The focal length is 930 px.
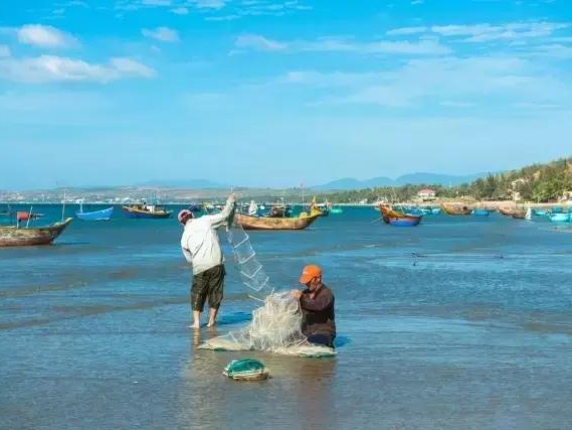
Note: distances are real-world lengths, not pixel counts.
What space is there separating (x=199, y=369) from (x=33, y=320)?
488 centimetres

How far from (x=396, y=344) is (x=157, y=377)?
323cm

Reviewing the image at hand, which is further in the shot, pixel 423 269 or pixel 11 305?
pixel 423 269

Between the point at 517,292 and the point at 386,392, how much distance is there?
10412mm

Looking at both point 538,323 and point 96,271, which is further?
point 96,271

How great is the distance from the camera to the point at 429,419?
7138 millimetres

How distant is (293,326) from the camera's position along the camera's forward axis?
10016mm

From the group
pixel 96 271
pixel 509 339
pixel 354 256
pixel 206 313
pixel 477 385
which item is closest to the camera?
pixel 477 385

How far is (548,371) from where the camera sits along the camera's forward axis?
9130 mm

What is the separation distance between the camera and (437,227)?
79084 millimetres

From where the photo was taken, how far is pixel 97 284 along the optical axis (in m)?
20.1

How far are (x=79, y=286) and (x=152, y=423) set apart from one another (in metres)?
13.0

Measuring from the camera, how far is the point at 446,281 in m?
20.7

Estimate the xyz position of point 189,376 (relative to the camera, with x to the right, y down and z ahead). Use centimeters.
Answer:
(-91, 151, 880)

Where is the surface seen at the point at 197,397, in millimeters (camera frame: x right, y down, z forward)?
(-743, 1529, 7862)

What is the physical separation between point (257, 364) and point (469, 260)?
21.6 meters

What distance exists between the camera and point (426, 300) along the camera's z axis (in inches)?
645

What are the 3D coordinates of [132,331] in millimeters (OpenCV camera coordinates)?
(-1965, 1490, 11965)

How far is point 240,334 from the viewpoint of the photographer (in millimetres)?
10539

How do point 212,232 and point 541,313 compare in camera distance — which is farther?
point 541,313

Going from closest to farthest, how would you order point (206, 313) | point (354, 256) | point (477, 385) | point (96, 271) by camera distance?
point (477, 385) → point (206, 313) → point (96, 271) → point (354, 256)

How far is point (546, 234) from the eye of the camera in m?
57.3

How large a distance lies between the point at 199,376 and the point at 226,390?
2.38ft
